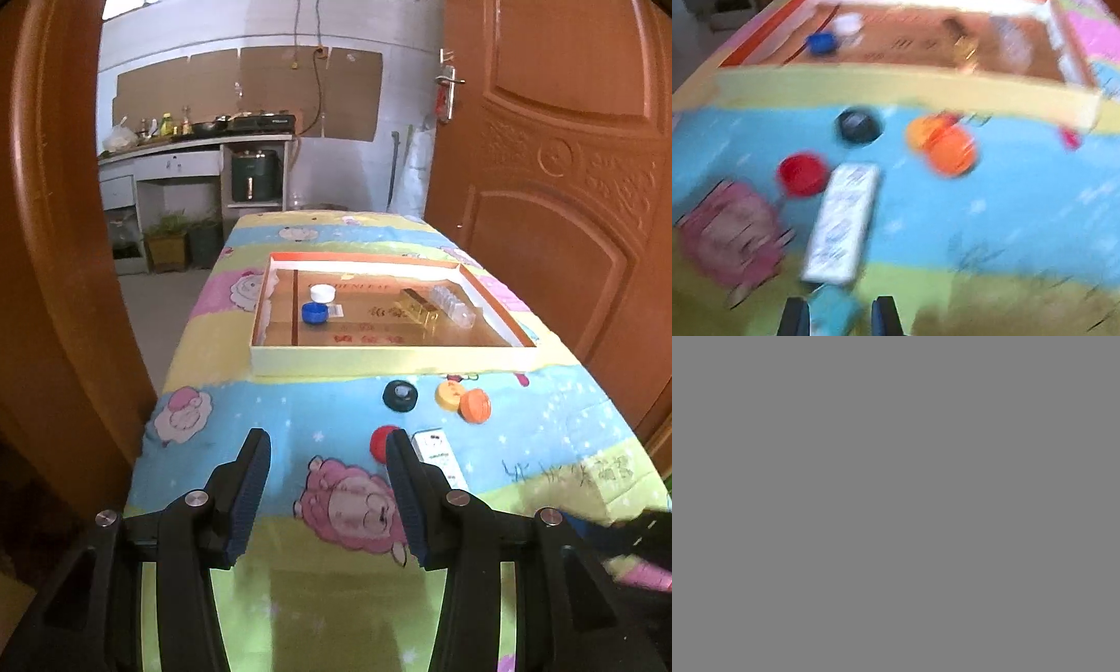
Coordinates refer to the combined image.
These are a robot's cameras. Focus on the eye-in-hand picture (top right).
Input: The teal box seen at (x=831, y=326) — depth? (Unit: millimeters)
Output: 164 mm
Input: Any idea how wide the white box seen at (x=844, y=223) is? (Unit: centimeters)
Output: 2.9 cm
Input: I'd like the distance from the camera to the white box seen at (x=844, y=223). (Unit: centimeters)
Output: 20.2 cm
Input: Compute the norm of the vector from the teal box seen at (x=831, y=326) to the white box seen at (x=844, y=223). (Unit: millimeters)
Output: 58 mm
